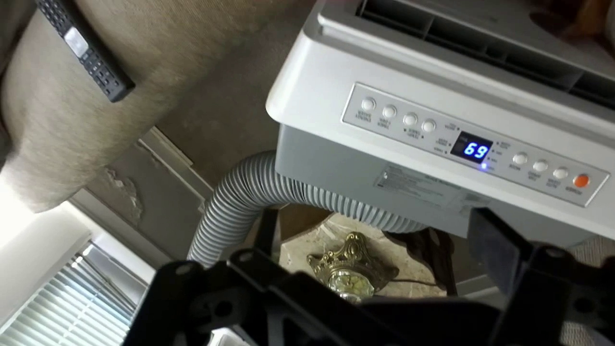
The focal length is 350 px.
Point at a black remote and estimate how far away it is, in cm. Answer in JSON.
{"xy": [112, 84], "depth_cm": 54.8}
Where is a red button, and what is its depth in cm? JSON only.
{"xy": [582, 180], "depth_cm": 40.9}
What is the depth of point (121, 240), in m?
1.194
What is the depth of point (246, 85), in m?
1.313
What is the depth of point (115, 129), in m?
0.682
